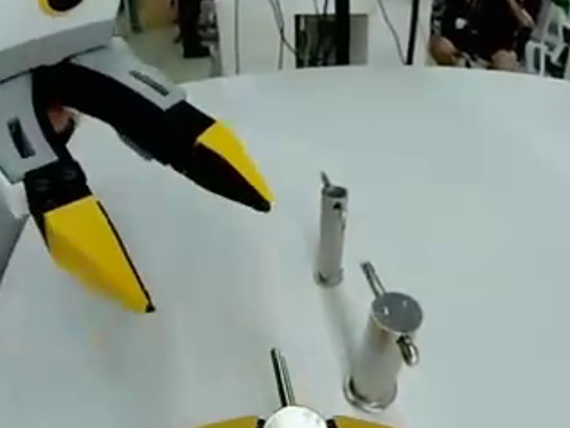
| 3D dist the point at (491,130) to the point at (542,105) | 0.205 m |
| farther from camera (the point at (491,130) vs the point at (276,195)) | the point at (491,130) |
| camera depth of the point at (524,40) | 1.855 m |
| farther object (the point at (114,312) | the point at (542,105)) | the point at (542,105) |
